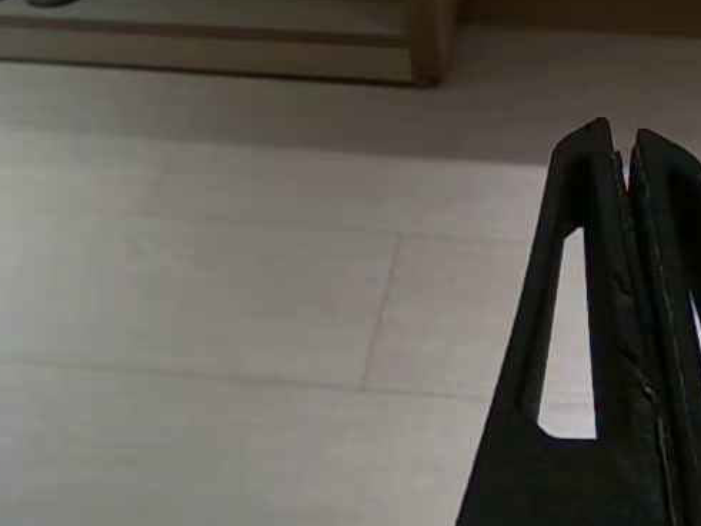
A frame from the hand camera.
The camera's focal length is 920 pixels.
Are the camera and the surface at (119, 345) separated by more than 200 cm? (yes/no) No.
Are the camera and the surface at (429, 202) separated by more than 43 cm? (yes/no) Yes.
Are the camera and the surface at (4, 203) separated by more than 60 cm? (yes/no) Yes.
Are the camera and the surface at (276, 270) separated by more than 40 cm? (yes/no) Yes.
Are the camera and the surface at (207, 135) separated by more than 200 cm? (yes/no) No.
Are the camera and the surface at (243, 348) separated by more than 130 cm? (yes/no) No.
